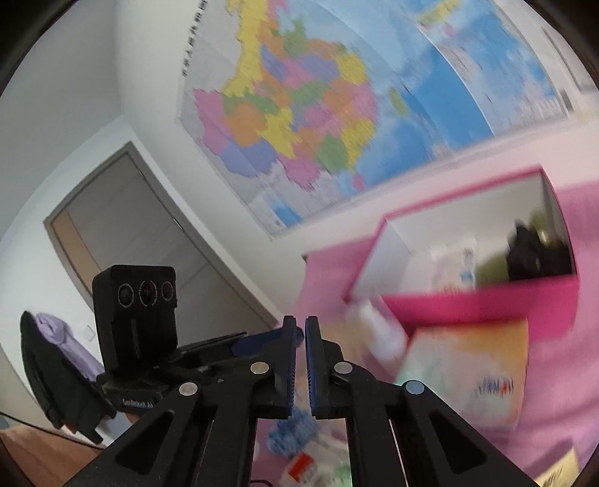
Q: the spot at (296,427) vs the pink box at (487,304), which is further away
A: The spot at (296,427).
Q: Depth estimate for the surface at (113,200), please. [millimetres]
A: 1106 mm.
Q: How far does the spot at (468,375) lie from the point of view of this shot? [millimetres]
A: 132 mm.
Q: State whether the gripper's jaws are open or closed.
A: The gripper is nearly closed, with only a narrow gap between its fingertips.
Q: Depth reading at the spot at (378,330)? [millimetres]
A: 213 mm.
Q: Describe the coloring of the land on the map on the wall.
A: Patchwork of multicolored regions
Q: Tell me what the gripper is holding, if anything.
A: The gripper doesn't appear to be holding anything.
